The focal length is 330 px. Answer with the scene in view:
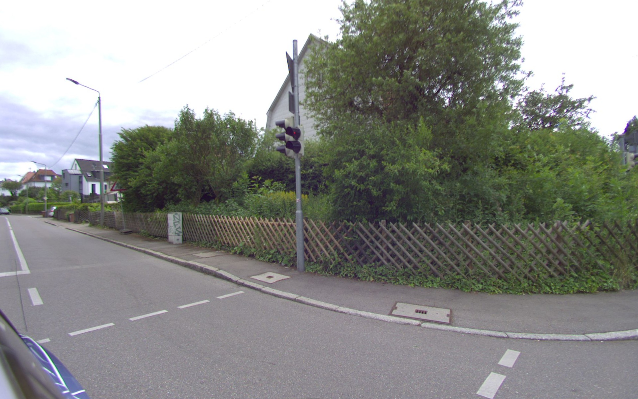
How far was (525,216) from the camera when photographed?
648 centimetres

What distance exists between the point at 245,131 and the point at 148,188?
5.95 metres

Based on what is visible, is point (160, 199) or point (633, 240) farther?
point (160, 199)

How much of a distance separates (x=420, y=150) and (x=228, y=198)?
8.36 metres

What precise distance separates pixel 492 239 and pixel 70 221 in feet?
124

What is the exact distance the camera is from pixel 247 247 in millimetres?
8702

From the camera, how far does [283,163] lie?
45.0ft

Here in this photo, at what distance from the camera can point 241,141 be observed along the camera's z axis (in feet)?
40.5

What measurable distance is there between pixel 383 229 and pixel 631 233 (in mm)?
4392

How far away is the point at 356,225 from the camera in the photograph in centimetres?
644

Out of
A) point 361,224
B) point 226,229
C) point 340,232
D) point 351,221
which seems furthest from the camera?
point 226,229

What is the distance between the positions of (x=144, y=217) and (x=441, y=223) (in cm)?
1394

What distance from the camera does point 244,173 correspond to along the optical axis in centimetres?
1278

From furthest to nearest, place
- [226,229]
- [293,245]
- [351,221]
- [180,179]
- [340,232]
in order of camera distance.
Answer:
1. [180,179]
2. [226,229]
3. [293,245]
4. [340,232]
5. [351,221]

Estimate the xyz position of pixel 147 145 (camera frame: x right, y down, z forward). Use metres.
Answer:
(-8.15, -2.50, 16.21)

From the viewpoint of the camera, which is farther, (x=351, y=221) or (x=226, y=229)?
(x=226, y=229)

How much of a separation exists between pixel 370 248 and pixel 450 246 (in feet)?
5.03

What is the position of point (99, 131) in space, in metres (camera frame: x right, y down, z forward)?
(-13.91, -4.21, 21.53)

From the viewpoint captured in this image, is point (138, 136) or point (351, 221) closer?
point (351, 221)

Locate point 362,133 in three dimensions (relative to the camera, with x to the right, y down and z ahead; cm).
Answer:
(104, -136, 715)

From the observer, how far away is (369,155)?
6723 mm

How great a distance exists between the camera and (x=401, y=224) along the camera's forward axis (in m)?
6.62

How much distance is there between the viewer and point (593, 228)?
5347 millimetres
